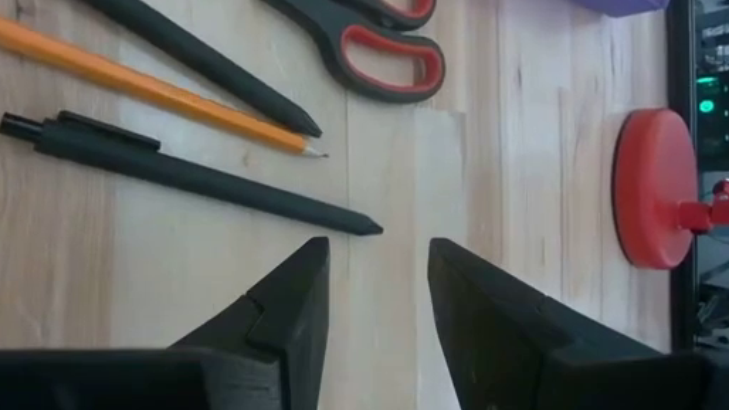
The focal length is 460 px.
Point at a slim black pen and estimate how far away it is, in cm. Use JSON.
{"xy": [189, 173], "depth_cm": 15.3}
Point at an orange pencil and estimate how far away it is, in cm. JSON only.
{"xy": [95, 60], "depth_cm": 13.7}
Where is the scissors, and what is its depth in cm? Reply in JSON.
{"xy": [351, 16], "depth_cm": 19.4}
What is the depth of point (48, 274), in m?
0.132
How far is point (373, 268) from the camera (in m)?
0.213
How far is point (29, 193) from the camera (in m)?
0.129
